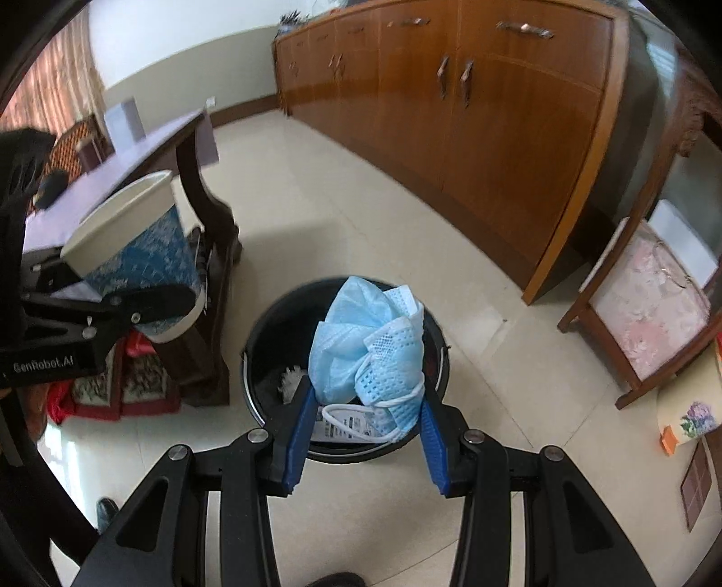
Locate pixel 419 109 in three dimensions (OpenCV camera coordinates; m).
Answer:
(0.170, -0.612, 0.668)

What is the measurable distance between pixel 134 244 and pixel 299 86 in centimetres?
196.3

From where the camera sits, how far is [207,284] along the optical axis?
581 mm

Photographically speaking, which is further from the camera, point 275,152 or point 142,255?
point 275,152

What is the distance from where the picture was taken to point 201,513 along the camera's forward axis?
52mm

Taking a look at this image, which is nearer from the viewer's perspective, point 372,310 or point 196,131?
point 372,310

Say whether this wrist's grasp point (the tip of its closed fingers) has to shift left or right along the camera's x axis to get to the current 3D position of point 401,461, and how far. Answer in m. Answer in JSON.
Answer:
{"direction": "right", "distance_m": 0.067}

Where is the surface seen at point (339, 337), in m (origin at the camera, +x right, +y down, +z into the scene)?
(-0.010, 0.011, 0.110)

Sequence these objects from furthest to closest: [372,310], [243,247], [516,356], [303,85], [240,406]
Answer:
[303,85]
[243,247]
[516,356]
[240,406]
[372,310]

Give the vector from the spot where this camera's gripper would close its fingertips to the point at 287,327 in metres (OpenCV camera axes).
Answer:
(-0.108, -0.014, 0.251)

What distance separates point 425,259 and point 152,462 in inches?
34.06

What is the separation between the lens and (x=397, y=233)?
0.811 metres

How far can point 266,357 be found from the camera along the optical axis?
351mm

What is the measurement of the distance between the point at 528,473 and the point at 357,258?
72.1cm

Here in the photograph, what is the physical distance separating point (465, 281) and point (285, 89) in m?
2.127

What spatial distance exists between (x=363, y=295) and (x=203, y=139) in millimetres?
712

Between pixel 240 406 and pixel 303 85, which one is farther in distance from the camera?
pixel 303 85

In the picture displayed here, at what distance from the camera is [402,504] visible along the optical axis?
393 mm

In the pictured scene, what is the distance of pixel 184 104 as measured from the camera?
1624 mm

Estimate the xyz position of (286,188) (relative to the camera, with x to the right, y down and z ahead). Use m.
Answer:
(-0.315, -0.496, 1.019)

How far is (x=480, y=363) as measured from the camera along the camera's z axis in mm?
553

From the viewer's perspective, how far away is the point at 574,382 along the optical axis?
1.652 feet

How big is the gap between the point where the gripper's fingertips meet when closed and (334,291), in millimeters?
263

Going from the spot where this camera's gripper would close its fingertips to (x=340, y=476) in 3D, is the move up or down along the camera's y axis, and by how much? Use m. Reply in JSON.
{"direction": "down", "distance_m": 0.257}

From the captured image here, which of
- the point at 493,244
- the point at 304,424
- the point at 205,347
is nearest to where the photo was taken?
the point at 304,424

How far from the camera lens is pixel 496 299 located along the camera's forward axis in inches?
25.77

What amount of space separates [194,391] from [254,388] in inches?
9.34
